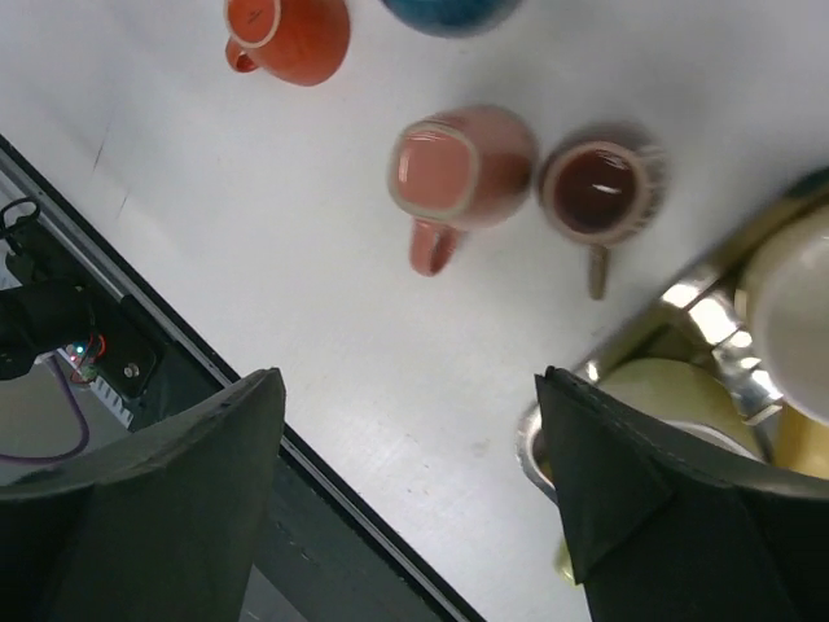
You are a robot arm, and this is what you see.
How far is it from the fingertips to the mug near column 461, row 165?
115 millimetres
